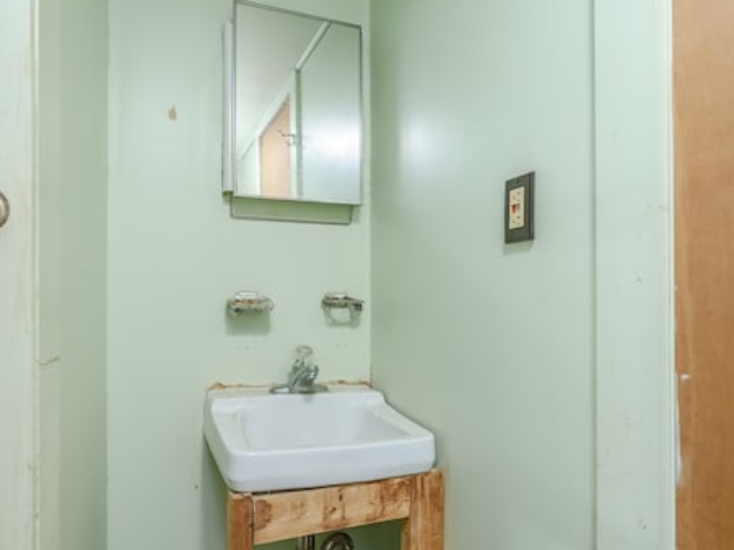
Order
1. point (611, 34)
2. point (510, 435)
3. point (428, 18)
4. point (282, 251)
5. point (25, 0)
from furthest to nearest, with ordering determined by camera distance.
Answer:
point (282, 251)
point (428, 18)
point (510, 435)
point (611, 34)
point (25, 0)

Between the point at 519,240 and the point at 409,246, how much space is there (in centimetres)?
42

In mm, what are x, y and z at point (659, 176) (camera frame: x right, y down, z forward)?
(343, -114, 548)

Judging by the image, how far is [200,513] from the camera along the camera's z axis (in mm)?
1161

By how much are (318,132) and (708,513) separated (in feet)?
3.96

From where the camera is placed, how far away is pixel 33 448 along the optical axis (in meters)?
0.42

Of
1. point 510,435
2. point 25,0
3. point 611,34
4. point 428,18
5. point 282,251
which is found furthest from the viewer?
point 282,251

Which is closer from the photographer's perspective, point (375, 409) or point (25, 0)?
point (25, 0)

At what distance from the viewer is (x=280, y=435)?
1.13m

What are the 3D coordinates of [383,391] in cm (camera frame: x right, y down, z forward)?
(4, 35, 128)

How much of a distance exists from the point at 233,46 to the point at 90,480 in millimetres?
1182

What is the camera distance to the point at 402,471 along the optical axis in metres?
0.88

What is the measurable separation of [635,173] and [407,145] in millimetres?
688

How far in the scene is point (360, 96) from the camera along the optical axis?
1384 mm

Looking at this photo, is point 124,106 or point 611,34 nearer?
point 611,34

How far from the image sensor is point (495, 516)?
77 centimetres

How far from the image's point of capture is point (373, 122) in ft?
4.67

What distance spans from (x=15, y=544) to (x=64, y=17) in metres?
0.76

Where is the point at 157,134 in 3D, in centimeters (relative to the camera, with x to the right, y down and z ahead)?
(-60, -39, 120)

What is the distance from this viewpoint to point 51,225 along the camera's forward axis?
535 mm

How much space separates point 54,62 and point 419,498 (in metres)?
0.99

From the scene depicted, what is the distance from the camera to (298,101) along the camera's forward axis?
1.31 meters
